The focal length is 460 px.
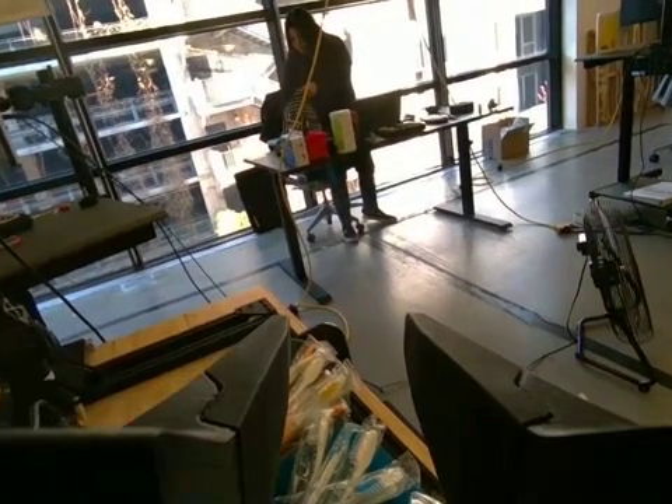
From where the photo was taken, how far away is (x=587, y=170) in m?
3.869

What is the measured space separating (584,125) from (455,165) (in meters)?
1.836

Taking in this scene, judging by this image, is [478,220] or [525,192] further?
[525,192]

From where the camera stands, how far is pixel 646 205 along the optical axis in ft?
8.906

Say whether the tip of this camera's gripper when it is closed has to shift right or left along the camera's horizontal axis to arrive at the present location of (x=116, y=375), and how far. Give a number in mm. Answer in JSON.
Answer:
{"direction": "left", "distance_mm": 347}

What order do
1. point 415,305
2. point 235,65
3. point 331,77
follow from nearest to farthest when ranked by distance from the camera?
1. point 415,305
2. point 331,77
3. point 235,65

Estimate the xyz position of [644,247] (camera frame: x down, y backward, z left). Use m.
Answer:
(-0.027, -2.541, -1.678)

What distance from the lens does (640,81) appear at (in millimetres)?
3459

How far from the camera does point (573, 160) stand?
417.8cm

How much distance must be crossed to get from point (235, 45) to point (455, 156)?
7.565 feet

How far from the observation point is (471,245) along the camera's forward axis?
2.970 m

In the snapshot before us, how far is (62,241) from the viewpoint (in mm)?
1015

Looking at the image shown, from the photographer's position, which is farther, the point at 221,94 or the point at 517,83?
the point at 517,83

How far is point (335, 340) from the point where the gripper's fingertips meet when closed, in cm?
57.6

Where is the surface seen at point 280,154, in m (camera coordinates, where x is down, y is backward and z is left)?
(-0.560, -2.592, 0.323)

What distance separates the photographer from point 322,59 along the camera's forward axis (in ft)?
9.038

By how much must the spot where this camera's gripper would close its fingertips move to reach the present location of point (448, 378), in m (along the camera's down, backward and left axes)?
(0.004, 0.029, -0.015)

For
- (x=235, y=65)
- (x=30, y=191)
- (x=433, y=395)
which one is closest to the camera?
(x=433, y=395)

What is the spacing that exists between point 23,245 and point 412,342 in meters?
1.211

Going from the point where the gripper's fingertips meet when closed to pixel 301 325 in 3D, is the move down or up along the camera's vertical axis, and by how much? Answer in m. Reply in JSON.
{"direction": "down", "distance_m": 0.099}

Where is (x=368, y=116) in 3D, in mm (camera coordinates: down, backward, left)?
(-788, -2650, -187)

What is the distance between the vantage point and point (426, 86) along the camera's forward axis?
436.8cm

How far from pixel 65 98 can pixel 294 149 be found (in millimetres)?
1227

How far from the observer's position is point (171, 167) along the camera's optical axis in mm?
3514

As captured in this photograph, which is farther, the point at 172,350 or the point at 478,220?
the point at 478,220

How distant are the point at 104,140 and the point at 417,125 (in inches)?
90.49

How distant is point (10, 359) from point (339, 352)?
0.456 m
